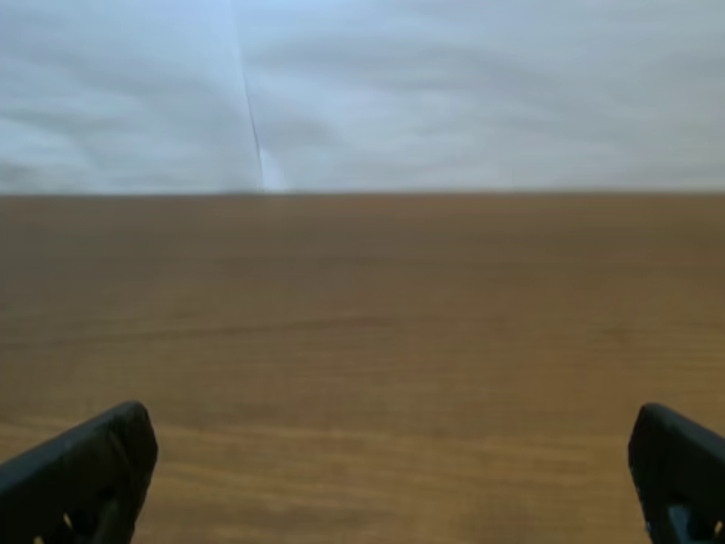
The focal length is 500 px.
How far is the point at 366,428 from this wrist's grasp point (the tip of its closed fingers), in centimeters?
22.9

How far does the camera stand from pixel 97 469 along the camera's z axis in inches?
3.35

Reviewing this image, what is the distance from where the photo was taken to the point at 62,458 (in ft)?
0.262

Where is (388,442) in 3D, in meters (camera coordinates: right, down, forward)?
(0.017, 0.106, 0.306)

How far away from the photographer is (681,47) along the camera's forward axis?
1.646ft

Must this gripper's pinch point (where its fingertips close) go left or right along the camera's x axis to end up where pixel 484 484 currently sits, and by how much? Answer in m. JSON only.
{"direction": "right", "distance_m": 0.063}

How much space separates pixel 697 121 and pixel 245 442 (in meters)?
0.576

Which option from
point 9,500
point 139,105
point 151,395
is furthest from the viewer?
point 139,105

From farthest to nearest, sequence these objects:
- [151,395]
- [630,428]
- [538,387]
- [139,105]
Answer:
[139,105]
[151,395]
[538,387]
[630,428]

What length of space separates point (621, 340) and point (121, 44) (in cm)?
61.4

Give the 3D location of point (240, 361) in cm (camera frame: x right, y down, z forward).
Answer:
(-9.2, 6.9, 38.2)

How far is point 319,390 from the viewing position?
0.349 m

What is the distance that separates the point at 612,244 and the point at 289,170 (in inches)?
15.53

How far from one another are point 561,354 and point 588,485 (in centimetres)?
11.1

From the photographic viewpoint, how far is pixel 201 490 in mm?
289

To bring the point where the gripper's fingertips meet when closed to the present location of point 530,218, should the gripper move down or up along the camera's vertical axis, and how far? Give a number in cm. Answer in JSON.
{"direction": "up", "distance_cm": 9.2}

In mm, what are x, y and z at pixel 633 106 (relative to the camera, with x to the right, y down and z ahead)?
(306, -187, 540)

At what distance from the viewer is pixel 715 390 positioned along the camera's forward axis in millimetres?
317

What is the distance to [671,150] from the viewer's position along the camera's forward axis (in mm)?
559

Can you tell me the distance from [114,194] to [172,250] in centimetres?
21.9

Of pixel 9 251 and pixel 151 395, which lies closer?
pixel 151 395

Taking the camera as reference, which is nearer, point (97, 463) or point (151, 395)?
point (97, 463)

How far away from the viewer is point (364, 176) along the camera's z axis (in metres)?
0.632

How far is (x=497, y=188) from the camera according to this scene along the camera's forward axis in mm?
616

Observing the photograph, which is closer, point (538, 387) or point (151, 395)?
point (538, 387)

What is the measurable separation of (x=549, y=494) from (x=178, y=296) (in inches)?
13.85

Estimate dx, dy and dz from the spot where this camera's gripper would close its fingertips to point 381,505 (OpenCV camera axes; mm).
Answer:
(5, 97, 171)
